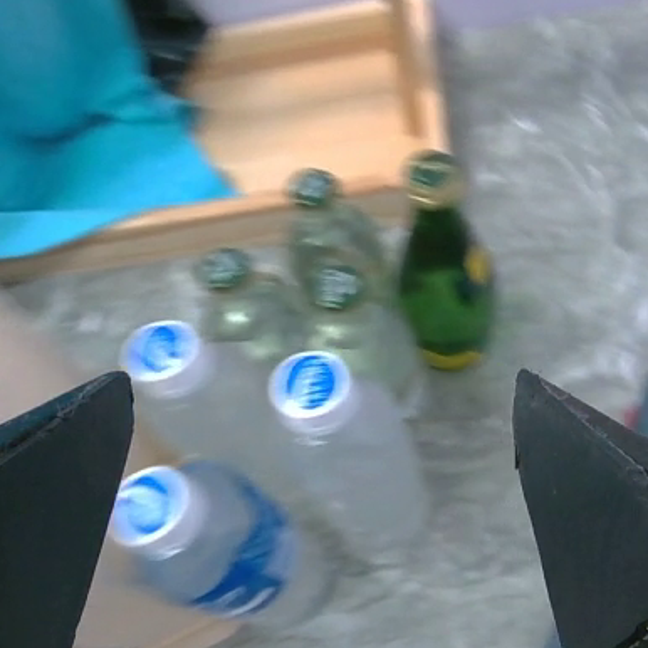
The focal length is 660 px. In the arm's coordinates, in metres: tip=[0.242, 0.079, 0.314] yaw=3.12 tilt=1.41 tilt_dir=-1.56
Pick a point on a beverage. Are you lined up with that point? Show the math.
Beverage: at (215, 546)
Spot straight below the gripper: (440, 582)
Offset right in the image ≈ -0.077 m
Offset up in the image ≈ -0.009 m, ignoring height (the point only appears above the landing spot because of the viewpoint)
Image right, in the arm's axes = (cos(yaw), sin(yaw)) = (cos(3.12), sin(3.12)) = (-1.000, 0.022)
Image up, in the arm's axes = (-sin(yaw), cos(yaw)) = (-0.022, -1.000)
Move = offset right * image right + offset up * image up = -0.077 * (-1.000, 0.022) + (-0.009) * (-0.022, -1.000) = (0.077, 0.007) m
Target = tip + move = (0.242, 0.079) + (0.077, 0.007) = (0.319, 0.086) m
Length of the move = sqrt(0.077^2 + 0.007^2) = 0.077 m
Lined up (within 0.02 m)? 0.077 >= 0.02, so no
